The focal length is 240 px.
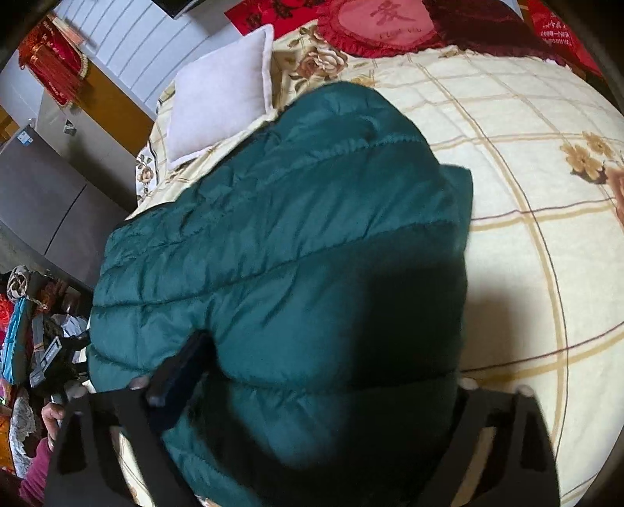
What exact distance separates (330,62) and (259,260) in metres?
0.767

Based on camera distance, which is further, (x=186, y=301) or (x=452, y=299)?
(x=186, y=301)

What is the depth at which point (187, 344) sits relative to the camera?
3.70 inches

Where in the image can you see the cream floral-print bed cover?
(527, 163)

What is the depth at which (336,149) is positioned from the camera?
103 millimetres

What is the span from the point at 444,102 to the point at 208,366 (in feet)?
1.092

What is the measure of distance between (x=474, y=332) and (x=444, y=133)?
0.183 metres

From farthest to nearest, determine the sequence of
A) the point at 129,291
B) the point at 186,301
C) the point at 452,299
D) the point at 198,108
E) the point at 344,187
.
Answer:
the point at 198,108
the point at 129,291
the point at 186,301
the point at 344,187
the point at 452,299

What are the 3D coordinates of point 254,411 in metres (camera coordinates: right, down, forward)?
(-0.018, 0.054, 0.077)

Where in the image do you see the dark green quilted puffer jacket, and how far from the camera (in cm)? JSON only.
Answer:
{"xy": [296, 241], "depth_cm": 9.5}

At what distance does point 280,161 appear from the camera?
0.122 m

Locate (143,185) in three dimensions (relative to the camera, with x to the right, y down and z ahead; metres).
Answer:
(-0.667, -0.342, 0.805)

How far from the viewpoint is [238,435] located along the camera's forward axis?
0.243ft

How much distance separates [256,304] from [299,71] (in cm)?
77.0

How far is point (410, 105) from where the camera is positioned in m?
0.219

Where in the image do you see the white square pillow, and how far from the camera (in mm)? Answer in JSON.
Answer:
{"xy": [222, 97], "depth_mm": 489}

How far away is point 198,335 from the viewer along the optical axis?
0.098m

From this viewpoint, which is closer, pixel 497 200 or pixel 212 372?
pixel 212 372

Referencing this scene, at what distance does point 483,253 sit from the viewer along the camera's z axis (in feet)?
0.364

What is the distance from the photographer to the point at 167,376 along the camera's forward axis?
72 millimetres
